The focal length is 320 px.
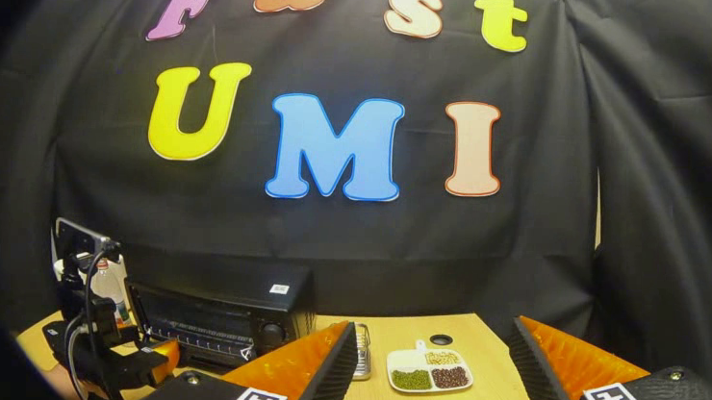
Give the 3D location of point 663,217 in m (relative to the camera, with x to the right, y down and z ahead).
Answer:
(0.719, 0.055, 0.457)

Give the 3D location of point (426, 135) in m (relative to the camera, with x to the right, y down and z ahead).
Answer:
(0.177, -0.189, 0.756)

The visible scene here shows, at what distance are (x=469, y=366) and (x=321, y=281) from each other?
431mm

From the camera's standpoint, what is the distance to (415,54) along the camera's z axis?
0.752 metres

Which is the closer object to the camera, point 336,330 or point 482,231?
point 336,330

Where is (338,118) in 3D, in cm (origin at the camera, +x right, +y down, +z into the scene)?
(-5.1, -23.0, 75.6)

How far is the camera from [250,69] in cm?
75.3

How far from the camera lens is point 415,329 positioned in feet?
2.220

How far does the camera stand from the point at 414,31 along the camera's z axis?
749 millimetres

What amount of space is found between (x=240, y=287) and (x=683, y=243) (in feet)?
3.130

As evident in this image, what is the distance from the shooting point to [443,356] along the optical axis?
0.510m

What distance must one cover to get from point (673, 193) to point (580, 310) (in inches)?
19.14

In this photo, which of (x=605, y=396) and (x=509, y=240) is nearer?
(x=605, y=396)

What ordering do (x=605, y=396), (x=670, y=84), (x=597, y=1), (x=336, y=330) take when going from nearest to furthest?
(x=605, y=396)
(x=336, y=330)
(x=670, y=84)
(x=597, y=1)

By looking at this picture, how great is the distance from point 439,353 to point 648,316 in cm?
56.7

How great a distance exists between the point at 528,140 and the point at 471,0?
57.1 cm

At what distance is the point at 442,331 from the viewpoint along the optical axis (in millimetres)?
657

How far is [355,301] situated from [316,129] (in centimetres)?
50.9

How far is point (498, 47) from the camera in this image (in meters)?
0.746

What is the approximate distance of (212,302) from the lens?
1.413ft

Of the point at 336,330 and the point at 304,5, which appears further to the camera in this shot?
the point at 304,5

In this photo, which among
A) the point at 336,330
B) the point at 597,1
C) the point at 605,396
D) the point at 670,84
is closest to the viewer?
the point at 605,396

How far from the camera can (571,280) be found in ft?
2.355
